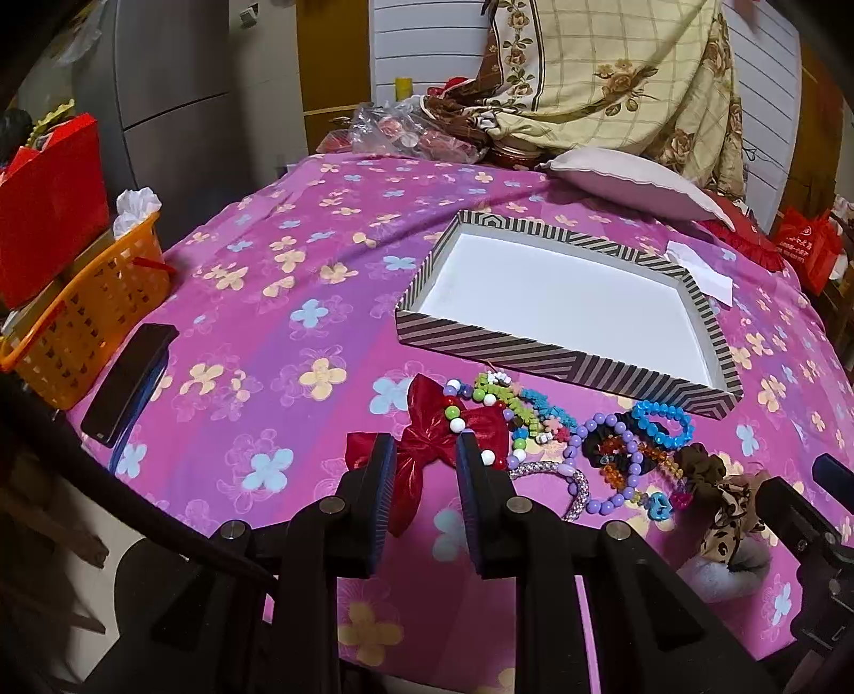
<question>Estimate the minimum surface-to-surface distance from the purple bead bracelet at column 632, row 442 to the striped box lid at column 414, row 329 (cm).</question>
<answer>3.0</answer>
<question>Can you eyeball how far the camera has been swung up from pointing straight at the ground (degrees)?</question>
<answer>44</answer>
